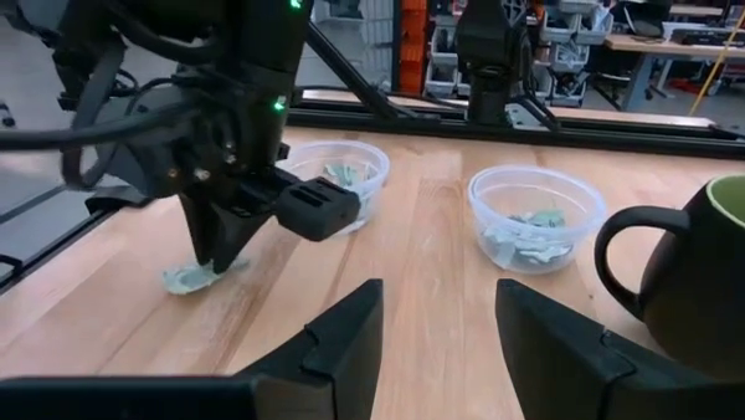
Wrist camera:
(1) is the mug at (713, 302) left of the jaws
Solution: no
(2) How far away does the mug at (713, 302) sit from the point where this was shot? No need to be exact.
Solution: 20 centimetres
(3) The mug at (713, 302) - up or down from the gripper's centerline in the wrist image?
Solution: down
